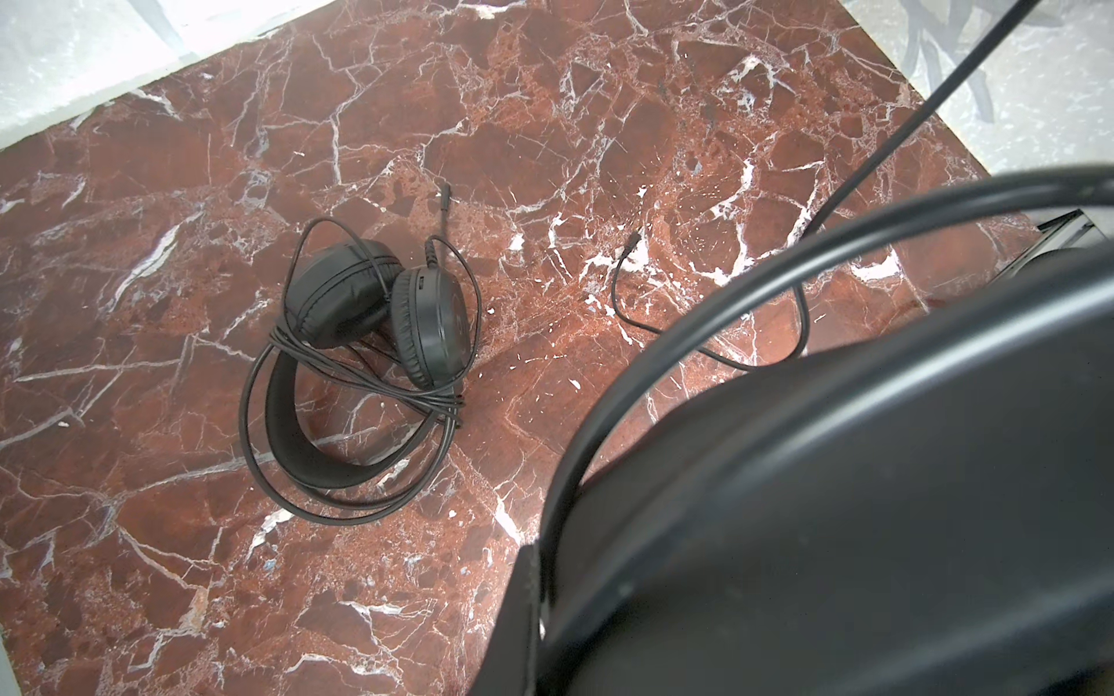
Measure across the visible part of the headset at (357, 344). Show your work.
Real size ≈ 15.8 cm
Opposite edges: (279, 315), (462, 383)
Size in the image = √((462 - 279)² + (383 - 315)²) = 195 px
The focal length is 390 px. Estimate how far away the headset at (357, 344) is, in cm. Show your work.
Depth = focal length · real size / size in the image = 390 · 15.8 / 195 = 31.6 cm
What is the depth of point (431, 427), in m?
0.36
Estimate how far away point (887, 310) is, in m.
0.45
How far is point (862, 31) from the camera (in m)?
0.53
